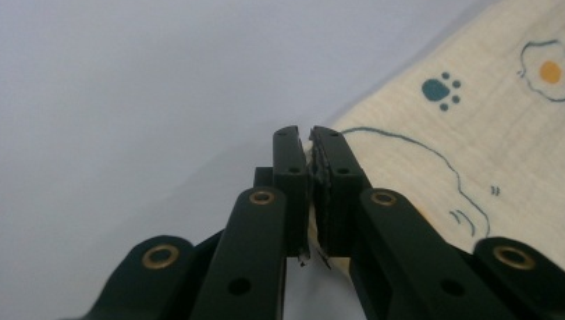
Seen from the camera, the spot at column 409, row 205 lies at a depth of 0.072 metres.
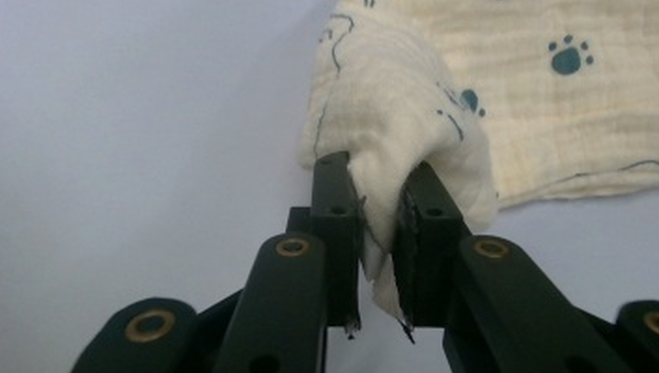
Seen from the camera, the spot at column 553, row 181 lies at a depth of 0.165 metres.
